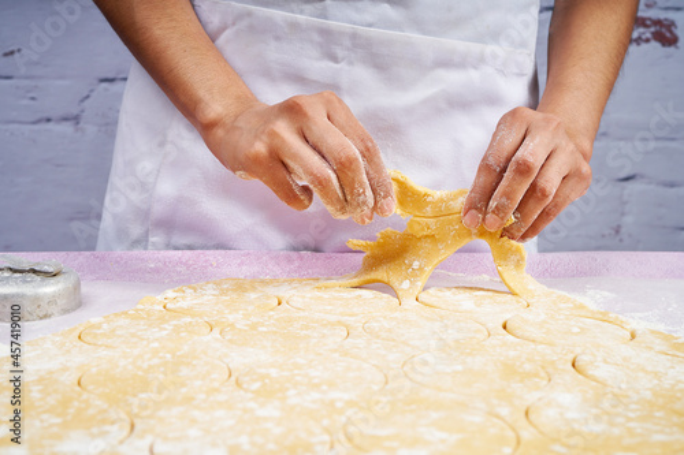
Prompt: Tell which is farther away: the circular cut-out in dough at (x=428, y=429) or the dough scrap at (x=431, y=245).
Response: the dough scrap

Prompt: Could you tell me how far apart the dough scrap at (x=431, y=245) and the circular cut-out in dough at (x=428, y=429) really are in mm? A rough figure will do.
Response: 226 millimetres

Prompt: I need the length of the circular cut-out in dough at (x=428, y=429). Measure in mm. A rough figure will do.
Response: 91 millimetres

